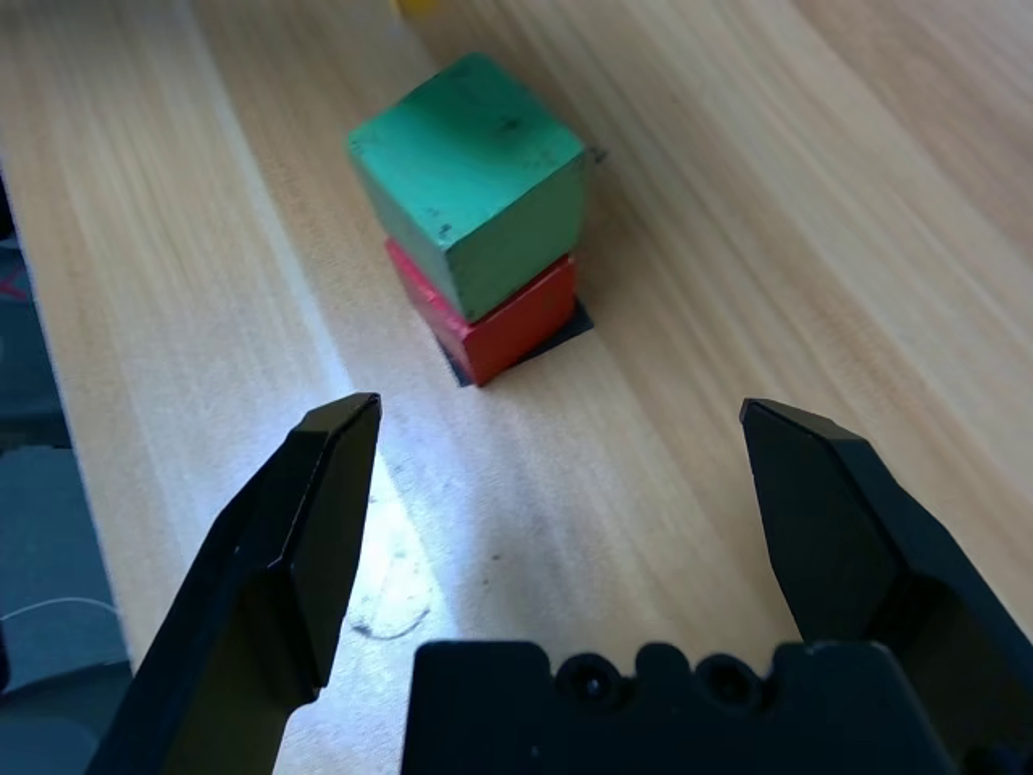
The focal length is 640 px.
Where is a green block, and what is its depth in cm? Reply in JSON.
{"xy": [472, 173], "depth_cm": 14.0}
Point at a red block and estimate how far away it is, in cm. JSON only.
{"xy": [486, 346], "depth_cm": 18.4}
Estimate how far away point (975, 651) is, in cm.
7.2
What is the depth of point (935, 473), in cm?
18.2
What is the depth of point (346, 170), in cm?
24.1
